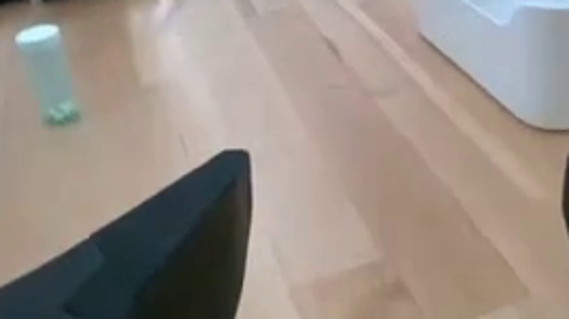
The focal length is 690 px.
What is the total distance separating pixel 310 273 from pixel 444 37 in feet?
0.721

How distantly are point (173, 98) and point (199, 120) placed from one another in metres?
0.040

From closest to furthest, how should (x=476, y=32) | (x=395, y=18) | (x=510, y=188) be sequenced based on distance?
(x=510, y=188) < (x=476, y=32) < (x=395, y=18)

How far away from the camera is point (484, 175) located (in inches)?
14.44

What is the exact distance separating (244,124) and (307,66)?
0.084m

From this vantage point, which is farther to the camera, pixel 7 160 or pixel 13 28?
pixel 13 28

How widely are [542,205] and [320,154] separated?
0.128m

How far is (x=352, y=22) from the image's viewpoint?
556 mm

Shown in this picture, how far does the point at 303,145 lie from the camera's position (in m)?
0.416

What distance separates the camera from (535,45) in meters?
0.353

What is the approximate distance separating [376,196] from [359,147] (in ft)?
0.157

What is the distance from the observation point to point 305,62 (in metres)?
0.504

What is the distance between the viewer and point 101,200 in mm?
396

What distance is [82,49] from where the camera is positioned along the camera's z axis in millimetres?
571

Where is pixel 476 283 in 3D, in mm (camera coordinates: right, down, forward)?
(85, 54, 306)

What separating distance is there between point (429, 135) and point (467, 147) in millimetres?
26

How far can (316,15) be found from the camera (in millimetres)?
573

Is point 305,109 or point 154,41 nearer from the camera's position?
point 305,109

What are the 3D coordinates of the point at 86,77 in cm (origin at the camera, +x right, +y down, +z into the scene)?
(-14.7, -6.2, 52.8)

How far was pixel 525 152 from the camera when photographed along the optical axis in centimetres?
38.0

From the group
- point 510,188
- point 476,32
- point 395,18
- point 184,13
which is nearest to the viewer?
point 510,188

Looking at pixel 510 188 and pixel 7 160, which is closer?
pixel 510 188

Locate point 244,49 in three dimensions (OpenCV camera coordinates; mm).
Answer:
(-31, -85, 534)
